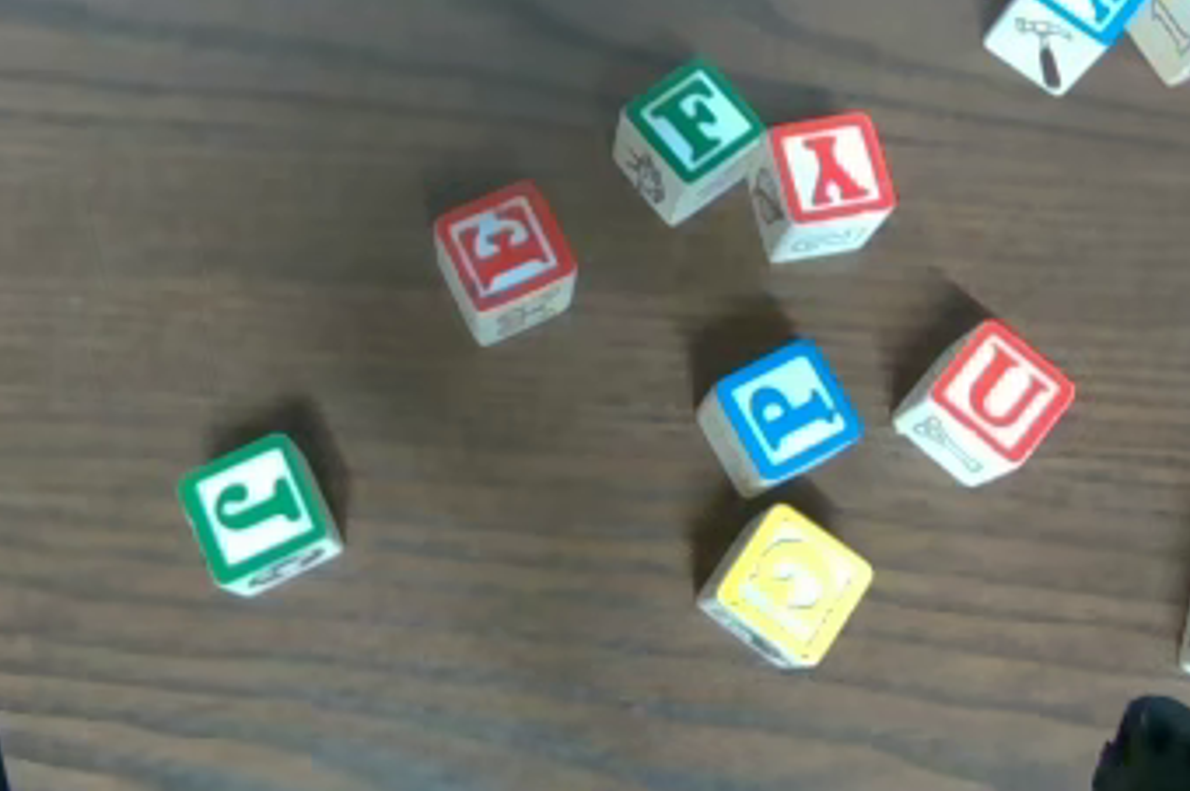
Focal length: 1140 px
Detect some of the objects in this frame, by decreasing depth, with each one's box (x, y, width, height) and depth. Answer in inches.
green letter block: [612, 60, 154, 164]; 12.3 in
red letter block: [749, 112, 147, 150]; 12.3 in
red letter block: [434, 182, 144, 164]; 11.9 in
red letter block: [896, 318, 178, 168]; 11.7 in
blue letter block: [696, 340, 165, 157]; 11.6 in
yellow letter block: [700, 504, 172, 164]; 11.1 in
green letter block: [178, 434, 165, 161]; 11.0 in

